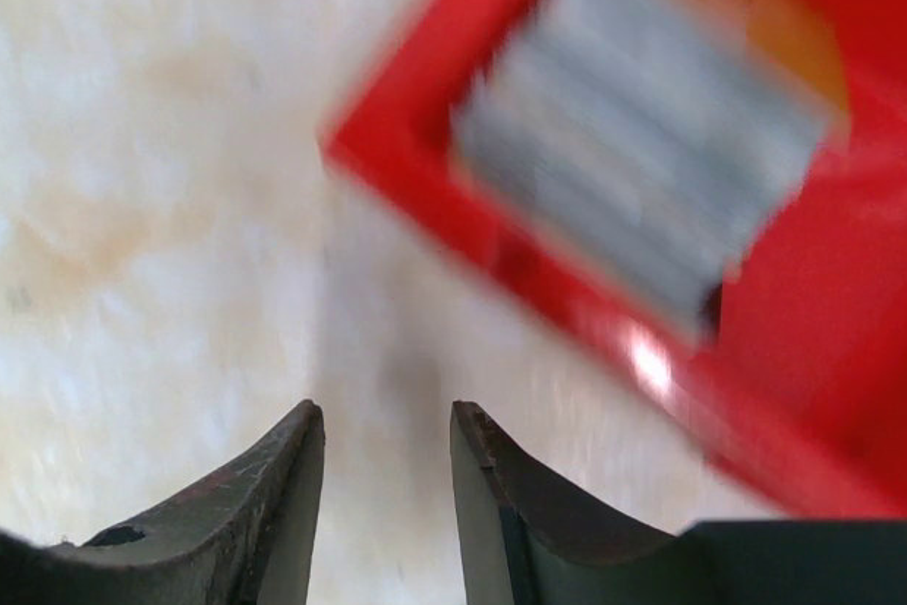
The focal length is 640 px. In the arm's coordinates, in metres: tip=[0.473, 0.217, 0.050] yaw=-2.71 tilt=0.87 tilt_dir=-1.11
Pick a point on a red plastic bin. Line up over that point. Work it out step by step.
Red plastic bin: pixel (847, 397)
Spot straight below the gripper: (394, 398)
Gap right in the picture: about 0.125 m
Gap up in the picture: about 0.001 m
Picture right, in the arm's axes = (cos(yaw), sin(yaw)) = (cos(-2.71), sin(-2.71)) = (-0.908, -0.418)
Picture up, in the arm's axes = (-sin(yaw), cos(yaw)) = (0.418, -0.908)
Move = gap right * picture right + gap up * picture up = 0.125 * (-0.908, -0.418) + 0.001 * (0.418, -0.908) = (-0.113, -0.053) m
Goal = tip + move = (0.473, 0.217) + (-0.113, -0.053) = (0.360, 0.164) m
Length of the move = sqrt((-0.113)^2 + (-0.053)^2) = 0.125 m
Lined up before moving (within 0.02 m)? 0.125 >= 0.02, so no
